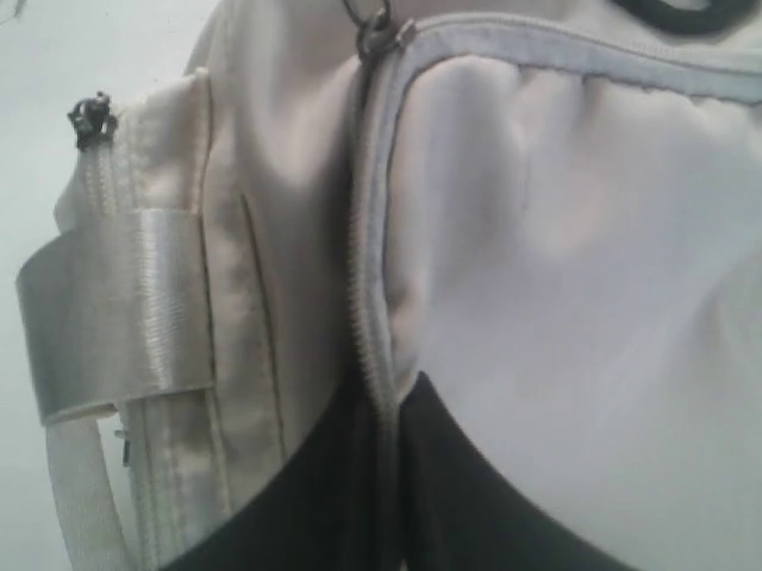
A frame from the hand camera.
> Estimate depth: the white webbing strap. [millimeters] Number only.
120
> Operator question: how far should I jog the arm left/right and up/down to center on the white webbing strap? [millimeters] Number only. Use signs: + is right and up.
-54, +22
